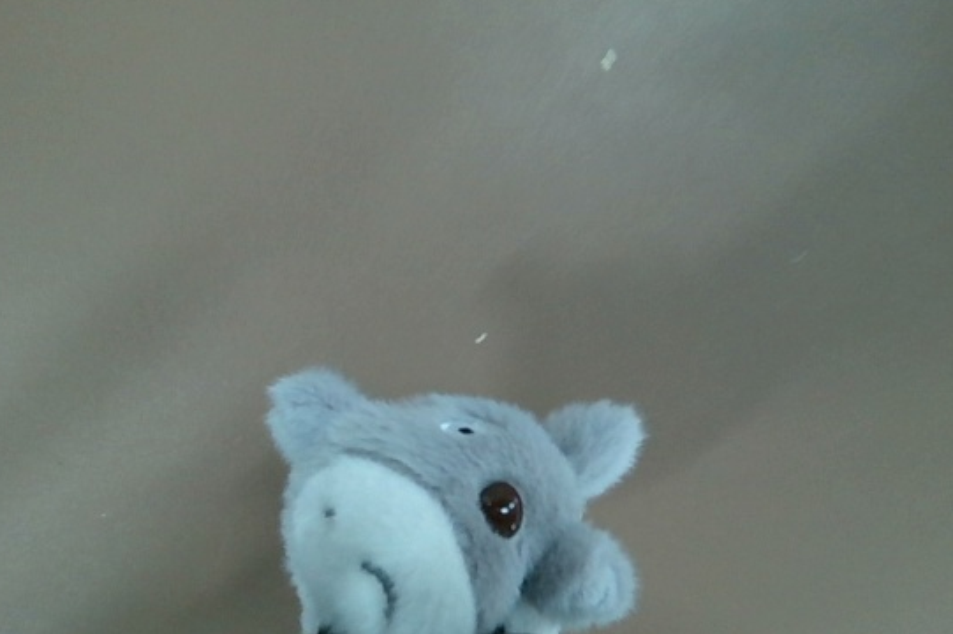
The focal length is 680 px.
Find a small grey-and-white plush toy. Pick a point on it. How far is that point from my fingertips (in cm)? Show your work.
Where the fingertips would meet: pixel (418, 604), depth ≈ 16.4 cm
Small grey-and-white plush toy: pixel (437, 530), depth ≈ 12.2 cm
Forward = object depth - fingertip depth = 12.2 - 16.4 = -4.2 cm
Right of the fingertips ≈ 0.6 cm
Down from the fingertips ≈ -2.9 cm
Distance = sqrt(forward^2 + right^2 + down^2) = sqrt((-4.2)^2 + 0.6^2 + (-2.9)^2) = 5.1 cm
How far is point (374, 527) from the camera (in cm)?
12.2
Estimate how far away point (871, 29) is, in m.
0.264
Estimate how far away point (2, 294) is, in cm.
28.5
